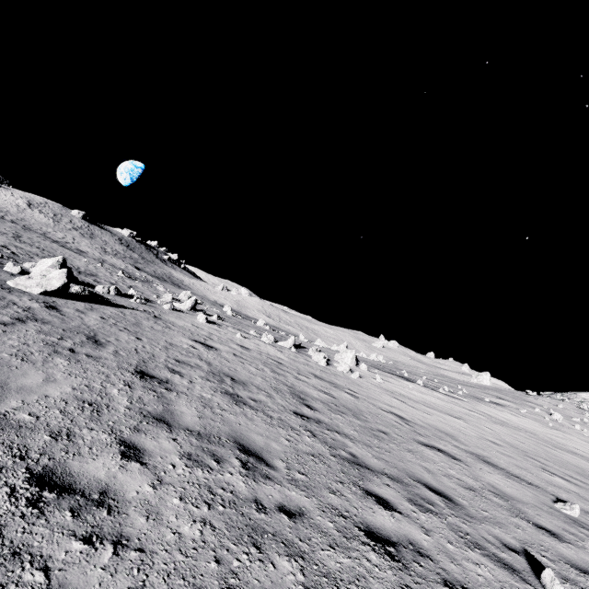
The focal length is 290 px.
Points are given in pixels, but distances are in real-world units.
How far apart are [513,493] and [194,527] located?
8.38 meters

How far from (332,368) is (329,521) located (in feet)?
45.5

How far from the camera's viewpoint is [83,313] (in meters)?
10.9

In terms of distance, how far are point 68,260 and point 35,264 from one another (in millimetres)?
13579

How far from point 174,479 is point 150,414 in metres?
1.80

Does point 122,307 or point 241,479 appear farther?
point 122,307

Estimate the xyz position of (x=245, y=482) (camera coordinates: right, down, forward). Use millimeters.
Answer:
(-716, 2736, 4281)

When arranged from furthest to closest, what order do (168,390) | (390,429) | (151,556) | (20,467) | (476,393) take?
(476,393), (390,429), (168,390), (20,467), (151,556)

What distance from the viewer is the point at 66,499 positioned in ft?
9.78

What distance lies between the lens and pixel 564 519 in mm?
6973

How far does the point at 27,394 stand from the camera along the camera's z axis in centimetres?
452

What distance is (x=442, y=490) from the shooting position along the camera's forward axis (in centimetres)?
632

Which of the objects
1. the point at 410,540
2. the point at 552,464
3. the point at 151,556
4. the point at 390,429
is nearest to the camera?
the point at 151,556

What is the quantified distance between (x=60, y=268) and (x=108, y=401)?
1523 centimetres

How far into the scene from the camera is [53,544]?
251cm

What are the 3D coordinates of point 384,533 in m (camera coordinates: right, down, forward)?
(1.29, 3.43, 4.23)

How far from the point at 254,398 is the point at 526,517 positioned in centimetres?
671

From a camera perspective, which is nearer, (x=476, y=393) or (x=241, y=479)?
(x=241, y=479)

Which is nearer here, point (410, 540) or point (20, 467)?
point (20, 467)

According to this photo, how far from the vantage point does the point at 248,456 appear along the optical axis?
5.04 metres

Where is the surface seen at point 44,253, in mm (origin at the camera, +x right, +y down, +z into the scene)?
(-22749, -3729, 26812)

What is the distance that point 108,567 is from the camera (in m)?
2.48

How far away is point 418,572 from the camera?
369 cm
